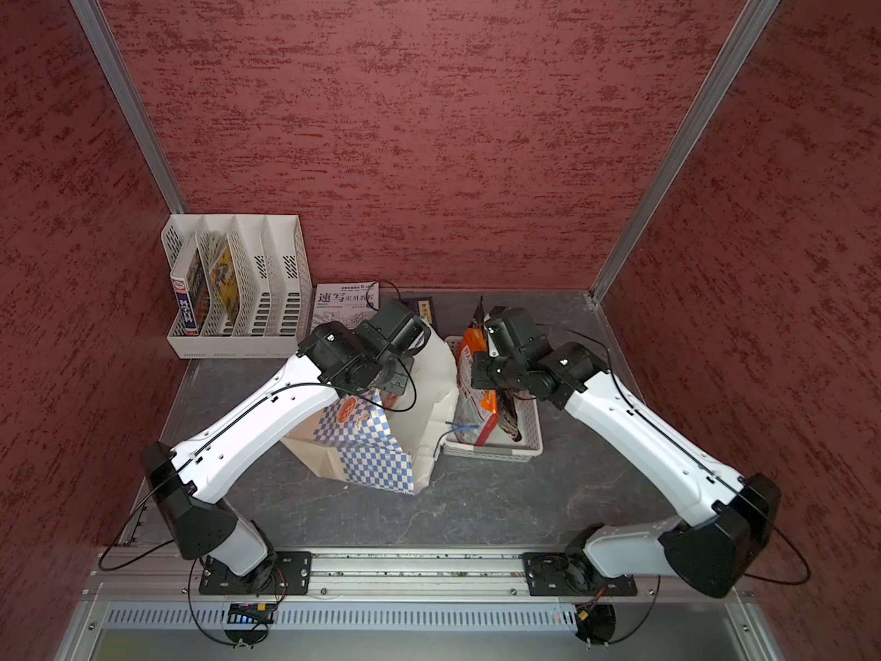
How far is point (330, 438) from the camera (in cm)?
71.7
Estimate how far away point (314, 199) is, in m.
1.02
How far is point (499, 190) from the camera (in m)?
1.01
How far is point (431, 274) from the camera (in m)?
1.23
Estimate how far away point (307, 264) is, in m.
1.15
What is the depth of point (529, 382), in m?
0.55
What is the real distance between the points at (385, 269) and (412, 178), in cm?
30.9
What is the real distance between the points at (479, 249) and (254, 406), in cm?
88.0
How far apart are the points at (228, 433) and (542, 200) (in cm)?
94.0
